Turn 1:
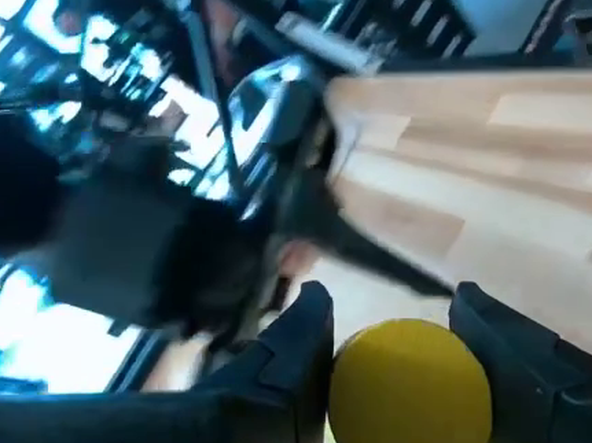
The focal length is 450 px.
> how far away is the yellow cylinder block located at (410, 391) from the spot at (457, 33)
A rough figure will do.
About 752 millimeters.
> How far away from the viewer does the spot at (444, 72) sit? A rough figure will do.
About 447 millimeters.
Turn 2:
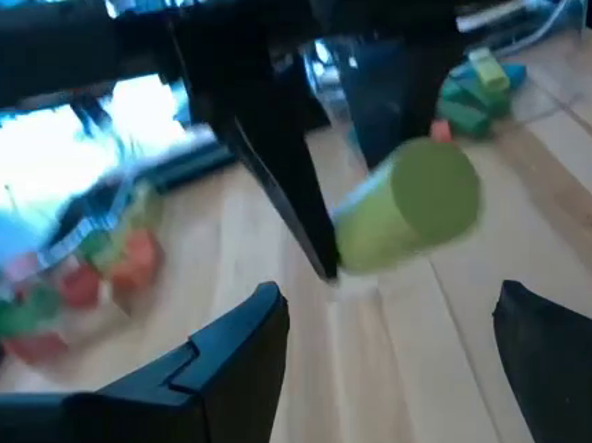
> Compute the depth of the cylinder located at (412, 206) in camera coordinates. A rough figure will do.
About 115 millimeters.
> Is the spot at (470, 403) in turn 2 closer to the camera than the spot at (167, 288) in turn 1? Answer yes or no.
No.
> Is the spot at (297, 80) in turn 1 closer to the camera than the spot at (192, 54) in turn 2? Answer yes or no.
No.
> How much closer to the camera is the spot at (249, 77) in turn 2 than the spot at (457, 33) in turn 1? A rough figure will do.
577 millimeters.
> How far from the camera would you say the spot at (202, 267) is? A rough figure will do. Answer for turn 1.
About 181 millimeters.
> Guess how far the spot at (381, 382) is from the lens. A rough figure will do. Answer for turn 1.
About 74 millimeters.
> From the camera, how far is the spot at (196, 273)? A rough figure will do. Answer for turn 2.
About 461 millimeters.
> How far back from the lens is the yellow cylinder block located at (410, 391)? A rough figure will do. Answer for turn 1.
About 73 millimeters.
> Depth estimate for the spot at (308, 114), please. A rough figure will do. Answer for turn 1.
About 187 millimeters.
